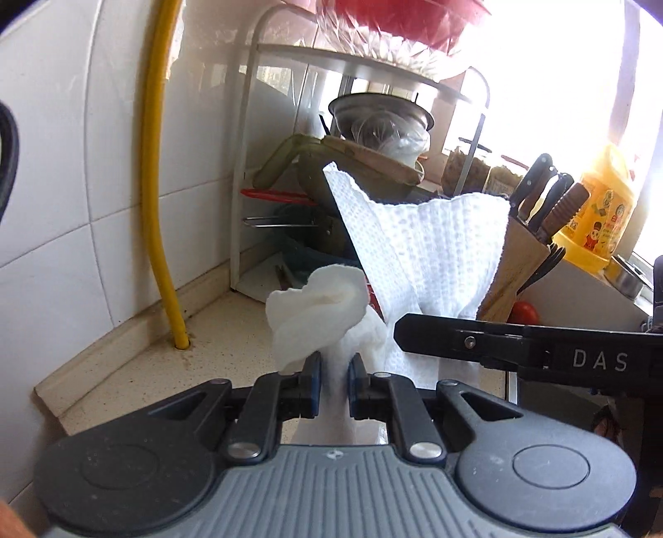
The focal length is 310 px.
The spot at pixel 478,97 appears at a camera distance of 36.9cm.
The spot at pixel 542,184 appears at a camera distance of 35.2cm.
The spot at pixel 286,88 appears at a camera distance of 36.4cm.
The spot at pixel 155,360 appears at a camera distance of 30.9cm.
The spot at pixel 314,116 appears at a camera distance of 45.8cm.
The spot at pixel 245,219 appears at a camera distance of 39.9cm.
